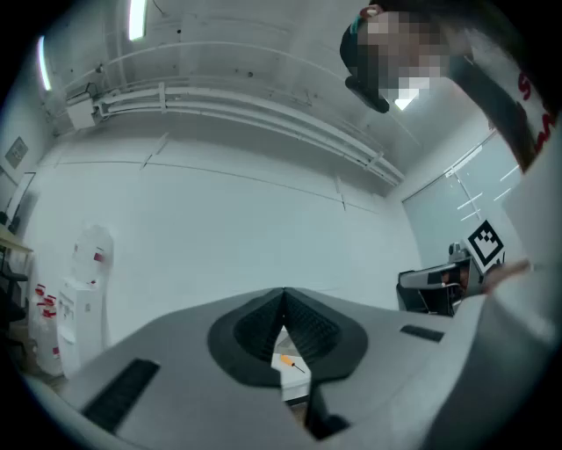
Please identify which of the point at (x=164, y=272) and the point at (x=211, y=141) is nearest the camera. The point at (x=164, y=272)
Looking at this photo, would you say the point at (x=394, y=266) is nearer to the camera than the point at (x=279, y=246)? No
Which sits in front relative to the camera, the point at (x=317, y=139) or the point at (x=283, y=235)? The point at (x=283, y=235)
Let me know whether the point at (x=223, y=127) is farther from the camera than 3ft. Yes
